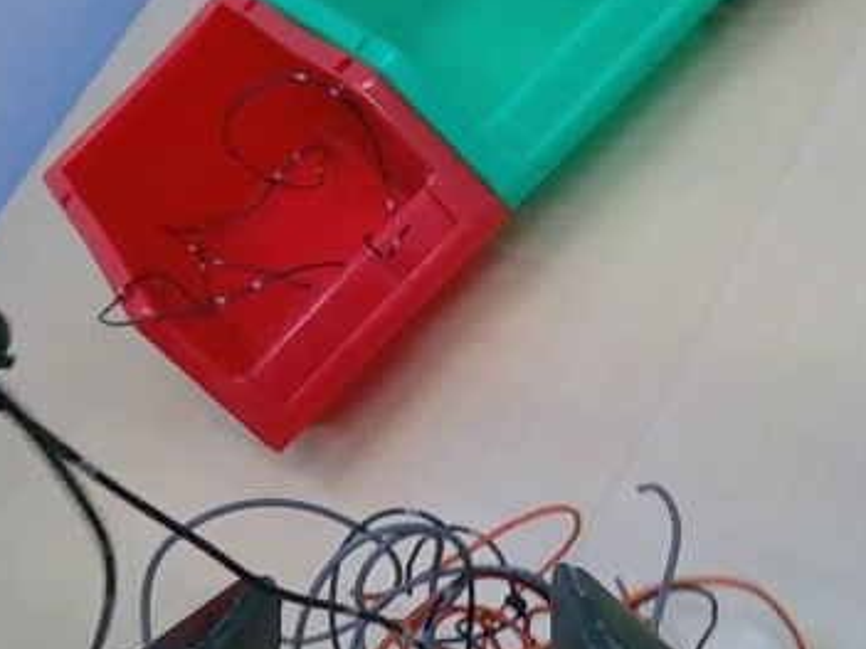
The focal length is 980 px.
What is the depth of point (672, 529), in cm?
28.4
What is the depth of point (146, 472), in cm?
42.7
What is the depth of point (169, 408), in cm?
44.0
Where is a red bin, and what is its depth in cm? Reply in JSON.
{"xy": [270, 208], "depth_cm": 46.5}
